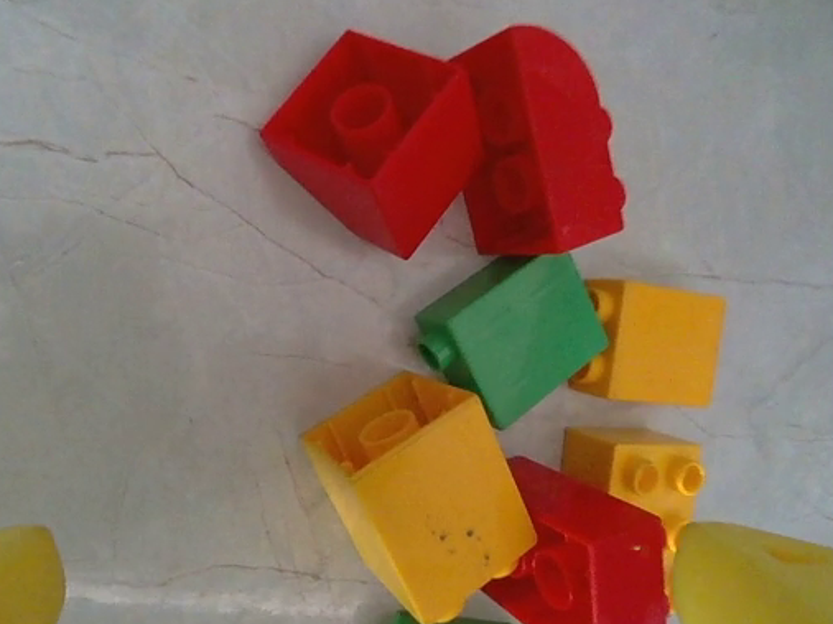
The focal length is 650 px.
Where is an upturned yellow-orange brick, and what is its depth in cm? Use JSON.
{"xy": [422, 498], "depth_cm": 12.7}
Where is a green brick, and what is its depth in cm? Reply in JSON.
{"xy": [517, 338], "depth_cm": 15.2}
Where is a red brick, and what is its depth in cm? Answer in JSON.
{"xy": [588, 570], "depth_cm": 12.7}
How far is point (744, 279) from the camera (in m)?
0.204
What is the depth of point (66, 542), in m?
0.132
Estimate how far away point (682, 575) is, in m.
0.091
